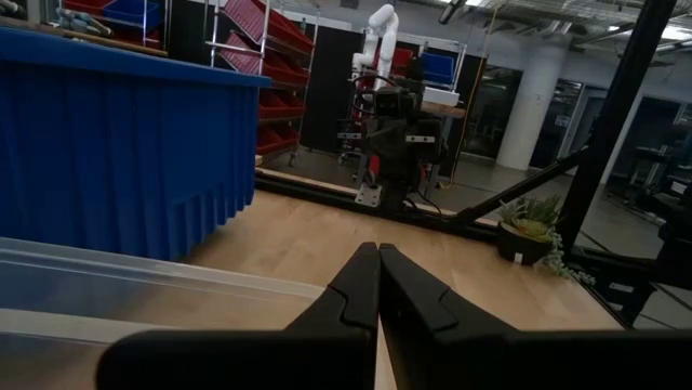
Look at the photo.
Of the surface at column 480, row 249 and the surface at column 489, row 103, the shallower in depth is the surface at column 480, row 249.
Comparing the surface at column 96, row 166 with the surface at column 293, row 43, the object at greater depth is the surface at column 293, row 43.
The straight-line distance between the surface at column 480, row 249 and the surface at column 586, row 273 is 23.6cm.
The real-world distance between the surface at column 109, row 272 and the surface at column 407, row 157 is approximately 60.9cm.
In this photo, of the surface at column 109, row 272 and the surface at column 586, row 273, the more distant one is the surface at column 586, row 273.
From where the picture was taken, the surface at column 407, row 157 is about 71.1cm away.
The segment joining the surface at column 489, row 103 and the surface at column 293, row 43 has a length of 337.1cm.
